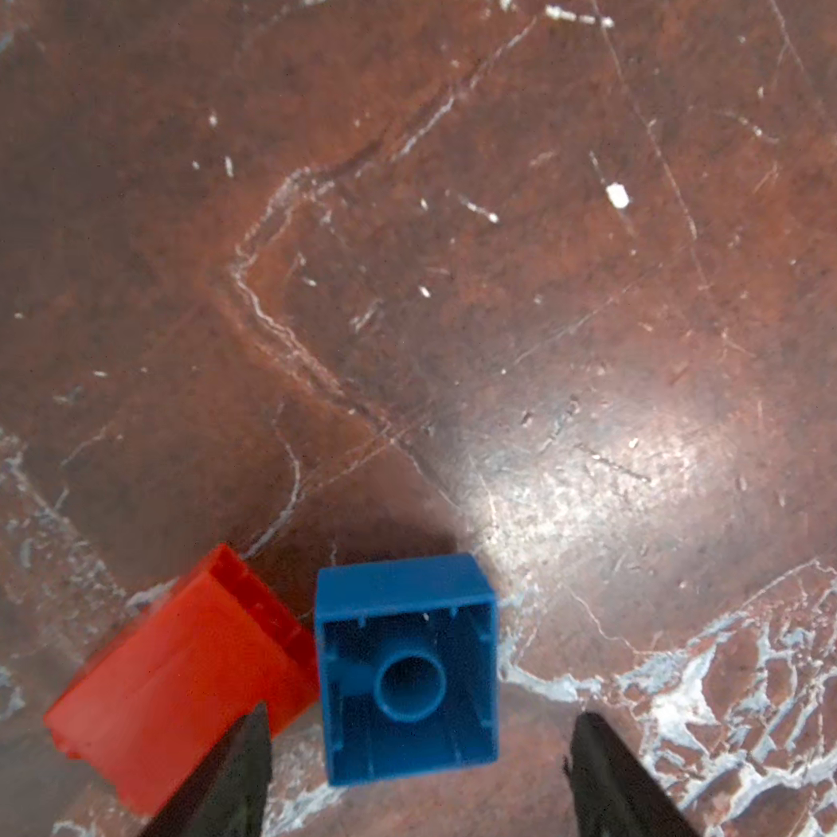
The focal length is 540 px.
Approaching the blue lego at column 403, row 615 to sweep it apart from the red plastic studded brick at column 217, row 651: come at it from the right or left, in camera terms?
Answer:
left
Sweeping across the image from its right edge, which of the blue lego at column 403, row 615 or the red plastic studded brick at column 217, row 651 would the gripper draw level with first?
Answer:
the blue lego
